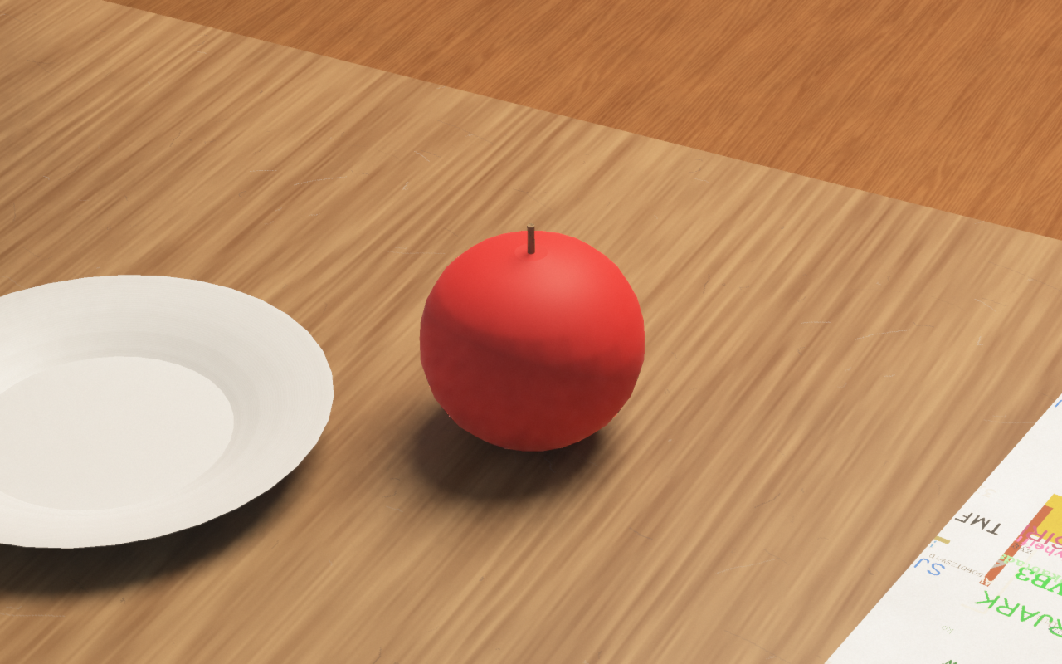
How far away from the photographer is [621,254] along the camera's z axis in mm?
956

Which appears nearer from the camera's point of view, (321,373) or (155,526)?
(155,526)

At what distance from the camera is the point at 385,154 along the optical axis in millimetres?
1020

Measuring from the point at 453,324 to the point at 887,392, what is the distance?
0.527 ft

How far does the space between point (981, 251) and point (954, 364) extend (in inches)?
3.01

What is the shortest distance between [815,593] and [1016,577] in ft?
0.202

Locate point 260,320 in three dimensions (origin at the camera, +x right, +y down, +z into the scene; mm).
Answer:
(-95, -4, 895)

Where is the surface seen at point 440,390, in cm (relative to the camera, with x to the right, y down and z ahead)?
(-3.0, 1.9, 83.2)

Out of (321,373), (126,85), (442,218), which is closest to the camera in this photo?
(321,373)

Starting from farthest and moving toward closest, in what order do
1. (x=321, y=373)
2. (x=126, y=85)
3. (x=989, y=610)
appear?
1. (x=126, y=85)
2. (x=321, y=373)
3. (x=989, y=610)

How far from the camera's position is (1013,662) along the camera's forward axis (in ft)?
2.462

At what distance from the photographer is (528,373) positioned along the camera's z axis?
81.2 cm

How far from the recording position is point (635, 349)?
83.2cm

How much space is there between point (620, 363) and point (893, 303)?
0.146 meters

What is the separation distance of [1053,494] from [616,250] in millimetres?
212

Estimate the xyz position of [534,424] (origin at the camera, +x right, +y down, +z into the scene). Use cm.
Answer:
(0.1, 3.0, 82.2)

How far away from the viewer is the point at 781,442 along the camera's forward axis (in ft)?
2.812

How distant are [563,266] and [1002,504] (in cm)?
15.9

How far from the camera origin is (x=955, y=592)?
77.7 cm

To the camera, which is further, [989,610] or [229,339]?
[229,339]

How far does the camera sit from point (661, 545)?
0.812m

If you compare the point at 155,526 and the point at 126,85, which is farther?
the point at 126,85

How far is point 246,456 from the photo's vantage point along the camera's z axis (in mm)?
836
